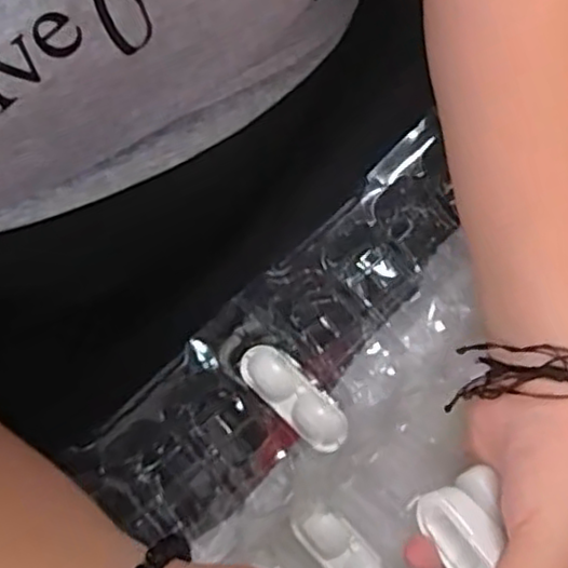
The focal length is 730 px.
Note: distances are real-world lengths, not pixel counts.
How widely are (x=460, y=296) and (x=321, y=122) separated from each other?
111 millimetres

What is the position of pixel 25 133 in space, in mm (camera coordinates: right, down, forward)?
(-79, -48, 244)

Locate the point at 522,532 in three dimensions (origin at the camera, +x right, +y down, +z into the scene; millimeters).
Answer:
(80, 83, 242)

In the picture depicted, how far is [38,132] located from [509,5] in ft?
0.556

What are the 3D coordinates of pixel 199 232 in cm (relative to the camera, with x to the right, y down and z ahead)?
(-4.1, -2.7, 38.7)

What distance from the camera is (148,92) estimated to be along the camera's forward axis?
26.6cm

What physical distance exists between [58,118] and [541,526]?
20.5 cm

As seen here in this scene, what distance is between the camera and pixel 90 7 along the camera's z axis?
0.210m

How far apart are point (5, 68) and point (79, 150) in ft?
0.233

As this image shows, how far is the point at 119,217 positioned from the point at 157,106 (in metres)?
0.110

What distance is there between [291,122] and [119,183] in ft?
0.305

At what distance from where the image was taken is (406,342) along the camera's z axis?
1.179 ft

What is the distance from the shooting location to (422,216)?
0.365m

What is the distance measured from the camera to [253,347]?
368 millimetres

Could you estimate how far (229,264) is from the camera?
38.8 cm

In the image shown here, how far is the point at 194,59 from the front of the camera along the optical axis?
0.263m

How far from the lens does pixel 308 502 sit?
1.139 ft

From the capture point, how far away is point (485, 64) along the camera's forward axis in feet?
0.878
